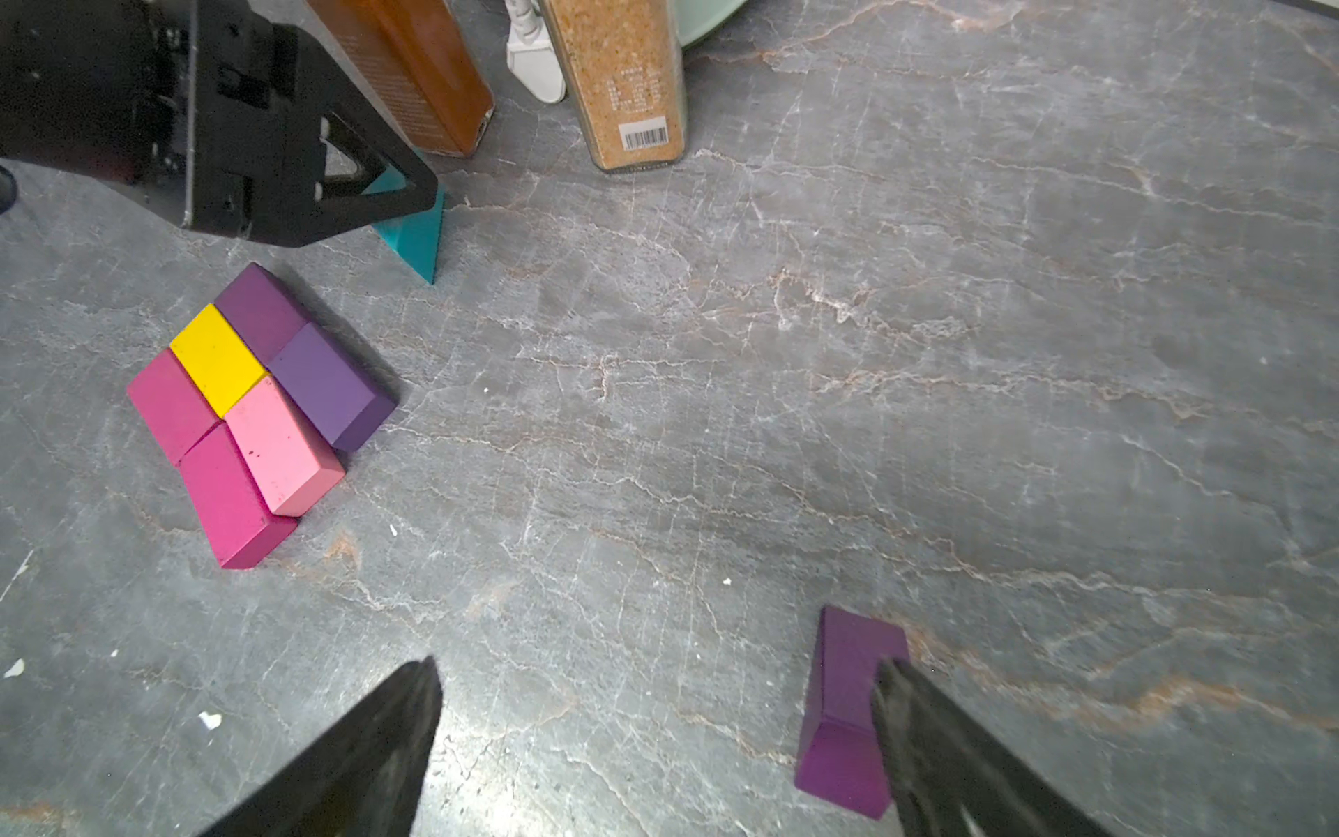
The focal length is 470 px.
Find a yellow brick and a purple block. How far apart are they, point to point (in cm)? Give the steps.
Yellow brick: at (225, 370), depth: about 23.6 cm
Purple block: at (346, 405), depth: about 21.8 cm
Difference across the image: about 7.5 cm
Depth difference = 23.6 - 21.8 = 1.8 cm
Total distance = sqrt(difference across the image^2 + depth difference^2) = sqrt(7.5^2 + 1.8^2) = 7.7 cm
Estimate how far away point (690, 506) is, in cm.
19.4
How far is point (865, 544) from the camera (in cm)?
18.1
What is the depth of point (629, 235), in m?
0.236
